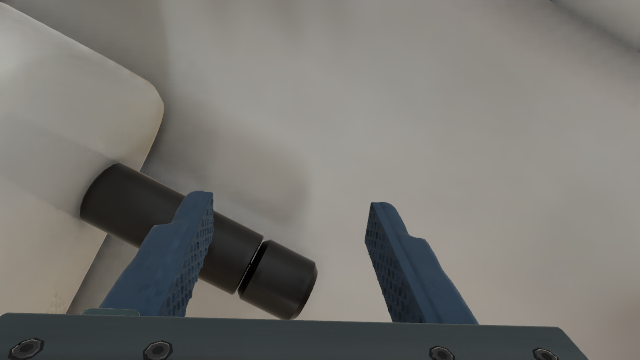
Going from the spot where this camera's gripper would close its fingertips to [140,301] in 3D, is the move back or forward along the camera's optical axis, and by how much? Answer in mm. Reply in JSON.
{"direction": "back", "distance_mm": 71}

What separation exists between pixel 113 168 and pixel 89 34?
13.1cm

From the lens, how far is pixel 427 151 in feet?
0.985

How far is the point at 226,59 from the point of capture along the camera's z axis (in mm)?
289

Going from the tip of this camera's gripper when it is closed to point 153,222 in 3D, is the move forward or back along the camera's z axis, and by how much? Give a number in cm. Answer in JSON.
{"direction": "forward", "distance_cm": 5.1}

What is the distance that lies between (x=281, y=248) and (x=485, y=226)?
0.173 m

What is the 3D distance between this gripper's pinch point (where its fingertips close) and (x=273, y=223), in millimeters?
137

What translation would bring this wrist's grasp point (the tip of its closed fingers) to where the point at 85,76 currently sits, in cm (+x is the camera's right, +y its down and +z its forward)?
(-9.0, -6.1, 0.1)

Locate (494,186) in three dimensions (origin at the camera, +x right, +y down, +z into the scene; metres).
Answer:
(0.140, 0.005, 0.304)

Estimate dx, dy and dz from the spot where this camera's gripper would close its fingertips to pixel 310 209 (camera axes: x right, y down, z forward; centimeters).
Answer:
(0.5, 0.7, 13.5)

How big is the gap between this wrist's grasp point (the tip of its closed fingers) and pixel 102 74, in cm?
11.2

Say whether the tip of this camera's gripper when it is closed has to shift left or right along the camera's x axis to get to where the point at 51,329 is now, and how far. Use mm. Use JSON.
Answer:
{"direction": "left", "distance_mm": 35}

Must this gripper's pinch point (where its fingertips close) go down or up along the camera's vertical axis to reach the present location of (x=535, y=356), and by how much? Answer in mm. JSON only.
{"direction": "down", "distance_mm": 18}

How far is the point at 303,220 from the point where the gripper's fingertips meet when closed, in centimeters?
13.6

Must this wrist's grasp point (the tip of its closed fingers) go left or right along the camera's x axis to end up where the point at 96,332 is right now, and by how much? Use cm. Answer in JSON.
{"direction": "left", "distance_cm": 2.7}

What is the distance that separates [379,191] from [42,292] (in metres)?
0.231

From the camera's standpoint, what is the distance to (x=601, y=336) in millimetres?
314

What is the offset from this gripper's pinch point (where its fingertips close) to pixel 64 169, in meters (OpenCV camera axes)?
(-0.111, -0.021, 0.019)

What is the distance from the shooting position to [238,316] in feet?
0.977

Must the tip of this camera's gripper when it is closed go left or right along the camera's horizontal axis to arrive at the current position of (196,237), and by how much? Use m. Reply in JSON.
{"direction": "left", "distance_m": 0.030}
